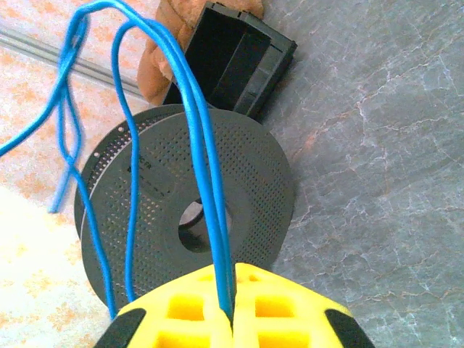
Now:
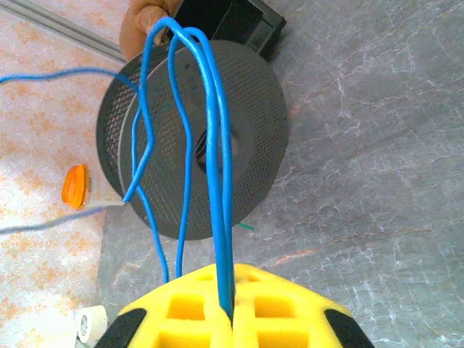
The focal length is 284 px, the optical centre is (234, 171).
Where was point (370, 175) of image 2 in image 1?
[406, 216]
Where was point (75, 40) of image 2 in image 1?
[103, 82]
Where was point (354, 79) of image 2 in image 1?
[377, 101]
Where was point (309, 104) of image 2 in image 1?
[327, 132]
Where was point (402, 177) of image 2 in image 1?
[449, 221]
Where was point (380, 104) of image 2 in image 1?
[411, 129]
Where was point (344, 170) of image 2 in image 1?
[372, 210]
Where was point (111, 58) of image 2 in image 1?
[136, 96]
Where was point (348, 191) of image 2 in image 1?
[378, 237]
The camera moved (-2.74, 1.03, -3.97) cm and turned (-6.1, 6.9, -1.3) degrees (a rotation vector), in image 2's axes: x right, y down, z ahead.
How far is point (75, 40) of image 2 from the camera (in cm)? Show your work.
Same point in image 1: (103, 82)
Lens distortion: small
Without the rotation = (103, 82) rotated by (6.1, -6.9, 1.3) degrees = (55, 36)
Shift in x = 55 - 75 = -20 px
Pixels from centre = 55 - 234 = -179 px
Depth = (focal length * move right - pixels from centre * move ahead) / shift = (284 * (-2.74) - (-179) * (-3.97)) / (-20) = (-778.16 - 710.63) / (-20) = -1488.79 / (-20) = 74.4 cm
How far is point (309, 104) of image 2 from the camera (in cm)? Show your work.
Same point in image 1: (327, 132)
Lens distortion: small
Without the rotation = (327, 132) rotated by (6.1, -6.9, 1.3) degrees = (293, 104)
Shift in x = 293 - 309 = -16 px
Pixels from centre = 293 - 234 = 59 px
Depth = (focal length * move right - pixels from centre * move ahead) / shift = (284 * (-2.74) - 59 * (-3.97)) / (-16) = (-778.16 - (-234.23)) / (-16) = -543.93 / (-16) = 34.0 cm
